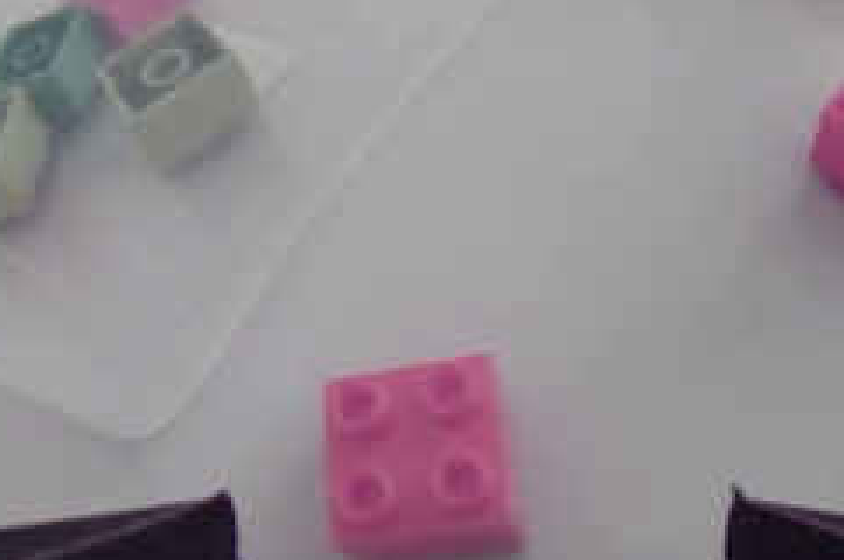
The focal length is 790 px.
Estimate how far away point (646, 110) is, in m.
0.182
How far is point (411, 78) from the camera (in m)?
0.199
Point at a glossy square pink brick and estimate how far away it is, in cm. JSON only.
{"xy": [422, 491], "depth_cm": 12.7}
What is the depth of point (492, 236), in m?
0.172
